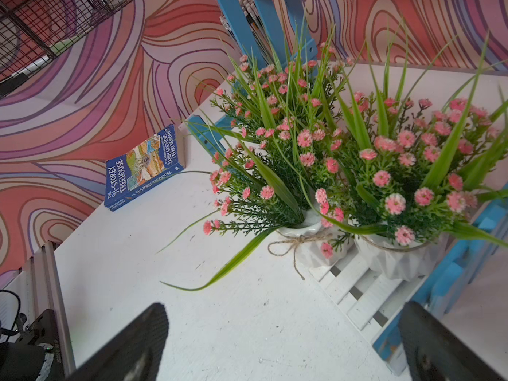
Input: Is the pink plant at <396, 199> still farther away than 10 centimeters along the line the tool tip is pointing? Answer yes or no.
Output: no
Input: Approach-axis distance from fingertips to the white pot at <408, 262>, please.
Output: 0.101 meters
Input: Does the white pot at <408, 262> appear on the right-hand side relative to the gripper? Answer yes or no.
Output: yes
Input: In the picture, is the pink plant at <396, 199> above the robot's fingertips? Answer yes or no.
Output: yes
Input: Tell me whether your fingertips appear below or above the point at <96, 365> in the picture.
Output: above
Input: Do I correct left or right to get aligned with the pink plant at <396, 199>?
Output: right
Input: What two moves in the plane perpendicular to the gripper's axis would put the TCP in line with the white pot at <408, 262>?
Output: right by 0.107 meters, down by 0.073 meters
